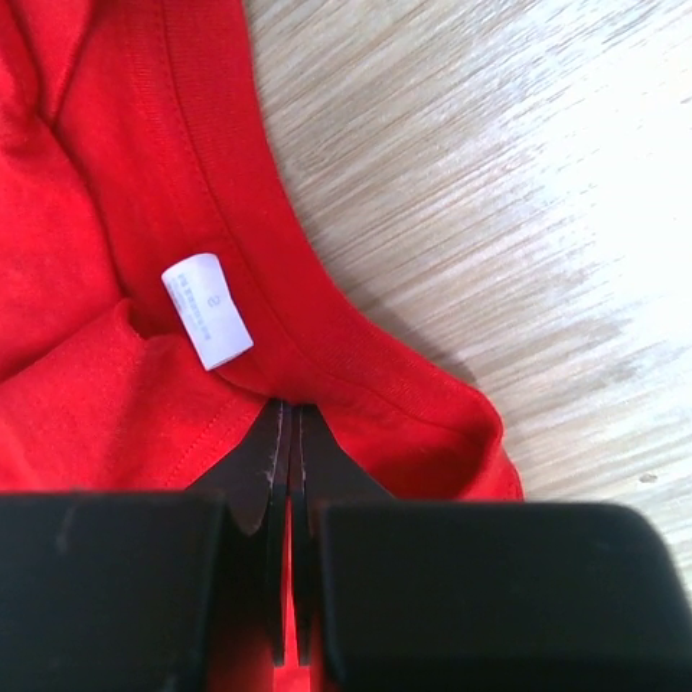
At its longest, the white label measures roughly 2.7 cm.
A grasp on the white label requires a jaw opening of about 1.4 cm.
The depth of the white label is 14.0 cm.
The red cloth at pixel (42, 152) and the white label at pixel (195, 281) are 4.9 cm apart.
